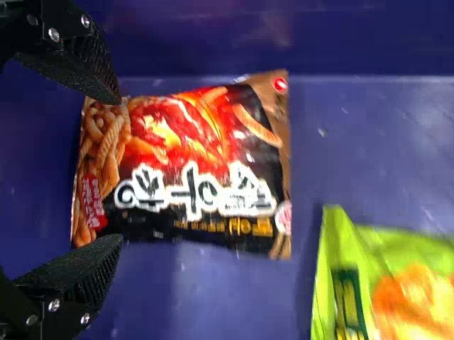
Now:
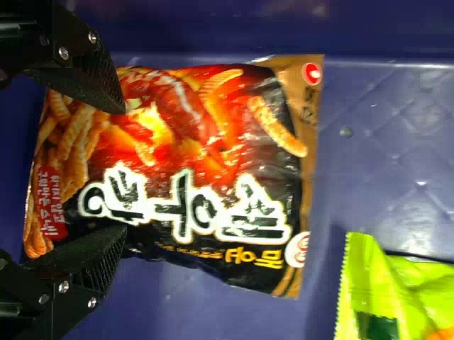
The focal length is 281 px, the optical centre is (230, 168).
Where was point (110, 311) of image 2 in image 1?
[138, 281]
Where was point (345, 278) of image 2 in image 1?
[322, 242]
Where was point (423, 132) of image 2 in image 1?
[382, 130]
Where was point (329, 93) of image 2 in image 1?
[308, 103]
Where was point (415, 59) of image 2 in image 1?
[372, 75]
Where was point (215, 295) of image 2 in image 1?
[222, 265]
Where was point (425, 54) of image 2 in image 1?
[378, 70]
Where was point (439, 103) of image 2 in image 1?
[393, 107]
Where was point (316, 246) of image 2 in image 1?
[301, 222]
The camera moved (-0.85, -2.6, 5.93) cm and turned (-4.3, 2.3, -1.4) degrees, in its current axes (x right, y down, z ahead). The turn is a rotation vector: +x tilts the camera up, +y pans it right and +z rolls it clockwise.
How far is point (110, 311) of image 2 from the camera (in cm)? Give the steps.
Match in image 1: (138, 281)
Lens distortion: small
With the camera's turn undone = (138, 281) rotated by (4.3, -2.3, 1.4) degrees = (126, 256)
Parallax in y = 256 - 311 = -55 px
Pixels from centre = 256 - 168 = 88 px
Depth = (focal length * move down - pixels from centre * move ahead) / parallax = (281 * (-2.6) - 88 * 5.93) / (-55) = (-730.6 - 521.84) / (-55) = -1252.44 / (-55) = 22.8 cm
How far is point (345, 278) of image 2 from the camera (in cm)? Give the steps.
Match in image 1: (322, 242)
Lens distortion: small
With the camera's turn undone = (322, 242) rotated by (4.3, -2.3, 1.4) degrees = (307, 221)
Parallax in y = 221 - 278 = -57 px
Pixels from centre = 221 - 168 = 53 px
Depth = (focal length * move down - pixels from centre * move ahead) / parallax = (281 * (-2.6) - 53 * 5.93) / (-57) = (-730.6 - 314.29) / (-57) = -1044.89 / (-57) = 18.3 cm
